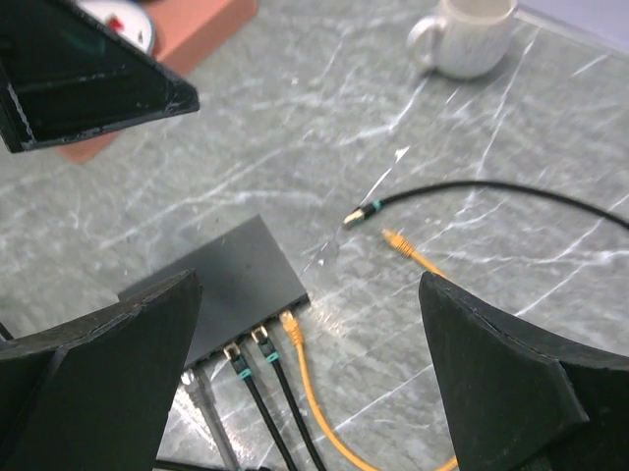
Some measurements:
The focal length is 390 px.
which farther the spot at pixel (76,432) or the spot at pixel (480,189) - The spot at pixel (480,189).
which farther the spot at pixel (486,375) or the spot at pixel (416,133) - The spot at pixel (416,133).
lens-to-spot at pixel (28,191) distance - 465 millimeters.
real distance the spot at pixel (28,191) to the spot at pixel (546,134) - 624 millimeters.
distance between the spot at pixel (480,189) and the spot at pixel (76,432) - 420 millimeters.
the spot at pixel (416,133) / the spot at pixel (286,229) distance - 193 millimeters.
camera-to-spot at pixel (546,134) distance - 447 millimeters.
